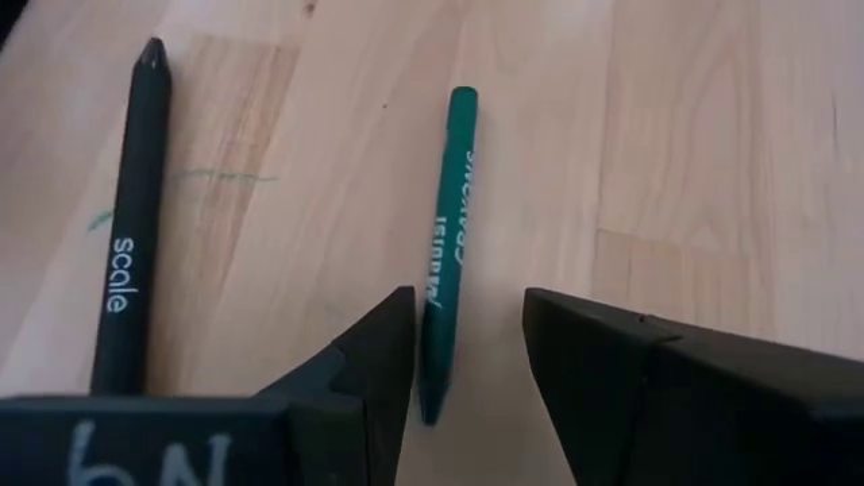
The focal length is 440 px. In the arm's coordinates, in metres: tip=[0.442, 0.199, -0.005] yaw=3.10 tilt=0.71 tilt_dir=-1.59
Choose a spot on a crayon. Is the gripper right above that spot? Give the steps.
Crayon: at (446, 236)
Where the gripper would land: (470, 320)
Gap right in the image ≈ -0.006 m
Gap up in the image ≈ 0.020 m
Image right, in the arm's axes = (cos(yaw), sin(yaw)) = (cos(3.10), sin(3.10)) = (-0.999, 0.042)
Image up, in the arm's axes = (-sin(yaw), cos(yaw)) = (-0.042, -0.999)
Move = gap right × image right + gap up × image up = -0.006 × (-0.999, 0.042) + 0.020 × (-0.042, -0.999) = (0.005, -0.020) m
New position = tip + move = (0.442, 0.199) + (0.005, -0.020) = (0.447, 0.179) m
Length of the move = √(0.005² + (-0.020)²) = 0.021 m
Lined up (within 0.02 m)? 0.021 ≥ 0.02, so no
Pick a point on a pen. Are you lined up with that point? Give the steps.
Pen: at (131, 215)
Where the gripper would land: (470, 320)
Gap right in the image ≈ -0.087 m
Gap up in the image ≈ 0.024 m
Image right, in the arm's axes = (cos(yaw), sin(yaw)) = (cos(3.10), sin(3.10)) = (-0.999, 0.042)
Image up, in the arm's axes = (-sin(yaw), cos(yaw)) = (-0.042, -0.999)
Move = gap right × image right + gap up × image up = -0.087 × (-0.999, 0.042) + 0.024 × (-0.042, -0.999) = (0.086, -0.028) m
New position = tip + move = (0.442, 0.199) + (0.086, -0.028) = (0.528, 0.171) m
Length of the move = √(0.086² + (-0.028)²) = 0.090 m
Lined up (within 0.02 m)? 0.090 ≥ 0.02, so no
